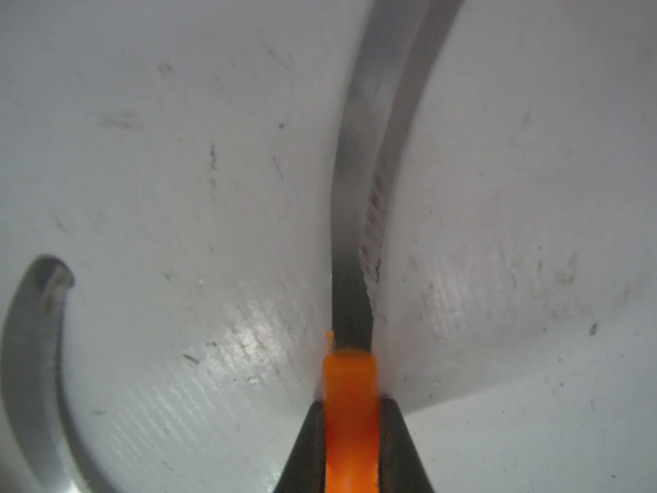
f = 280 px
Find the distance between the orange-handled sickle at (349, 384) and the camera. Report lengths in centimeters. 7.7 cm.
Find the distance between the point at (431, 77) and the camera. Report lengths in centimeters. 6.0 cm.
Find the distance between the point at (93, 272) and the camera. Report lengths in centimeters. 7.5 cm.
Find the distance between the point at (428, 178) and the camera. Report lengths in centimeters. 6.7 cm.
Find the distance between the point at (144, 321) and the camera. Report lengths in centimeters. 8.0 cm.
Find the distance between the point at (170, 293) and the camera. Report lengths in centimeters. 7.7 cm.
